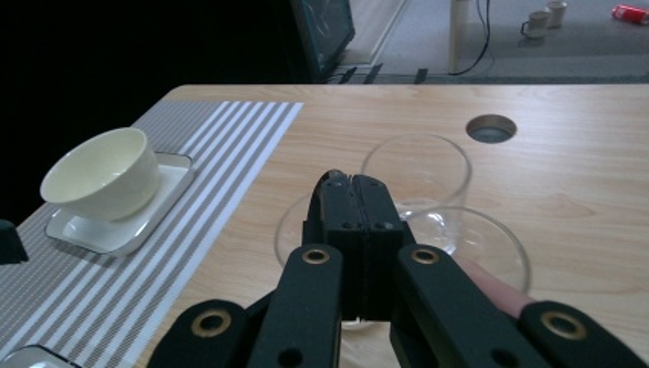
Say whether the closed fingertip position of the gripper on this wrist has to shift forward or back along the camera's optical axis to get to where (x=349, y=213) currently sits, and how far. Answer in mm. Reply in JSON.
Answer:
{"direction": "back", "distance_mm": 25}

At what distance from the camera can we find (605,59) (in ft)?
4.667

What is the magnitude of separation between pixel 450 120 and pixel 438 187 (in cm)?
15.4

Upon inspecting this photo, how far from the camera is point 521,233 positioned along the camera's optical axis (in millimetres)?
268

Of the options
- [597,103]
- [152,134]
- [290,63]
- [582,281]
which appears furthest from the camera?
[290,63]

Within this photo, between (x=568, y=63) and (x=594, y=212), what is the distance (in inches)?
61.95

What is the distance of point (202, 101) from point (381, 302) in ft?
1.812

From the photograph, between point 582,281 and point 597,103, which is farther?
point 597,103

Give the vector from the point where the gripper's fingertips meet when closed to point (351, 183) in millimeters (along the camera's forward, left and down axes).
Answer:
(2, -1, -7)

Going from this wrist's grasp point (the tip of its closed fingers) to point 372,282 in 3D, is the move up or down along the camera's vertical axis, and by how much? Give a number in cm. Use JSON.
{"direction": "down", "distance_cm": 1.8}

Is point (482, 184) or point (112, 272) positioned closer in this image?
point (482, 184)

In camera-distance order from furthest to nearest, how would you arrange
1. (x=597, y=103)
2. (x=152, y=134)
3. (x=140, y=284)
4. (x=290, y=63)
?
(x=290, y=63), (x=152, y=134), (x=597, y=103), (x=140, y=284)

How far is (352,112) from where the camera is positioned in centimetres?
43.7

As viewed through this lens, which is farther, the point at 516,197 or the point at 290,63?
the point at 290,63

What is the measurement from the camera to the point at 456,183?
23.3 cm

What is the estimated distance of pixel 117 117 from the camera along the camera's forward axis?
110.2 centimetres

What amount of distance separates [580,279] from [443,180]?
11.8 centimetres

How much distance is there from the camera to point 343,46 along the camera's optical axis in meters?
1.878

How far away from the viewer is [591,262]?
241mm

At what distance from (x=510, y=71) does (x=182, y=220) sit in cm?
163.4

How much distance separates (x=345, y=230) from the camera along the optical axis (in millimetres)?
80

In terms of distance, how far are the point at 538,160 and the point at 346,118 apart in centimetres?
21.8

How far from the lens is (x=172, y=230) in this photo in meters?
0.365

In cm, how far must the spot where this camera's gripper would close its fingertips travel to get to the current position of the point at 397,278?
4.2

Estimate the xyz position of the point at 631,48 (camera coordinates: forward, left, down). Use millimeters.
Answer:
(1432, -1332, -585)

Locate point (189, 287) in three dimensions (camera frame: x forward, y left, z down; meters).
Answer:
(0.308, 0.125, 0.096)

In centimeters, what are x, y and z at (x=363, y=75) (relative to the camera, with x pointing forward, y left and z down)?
(178.4, -21.6, -57.8)
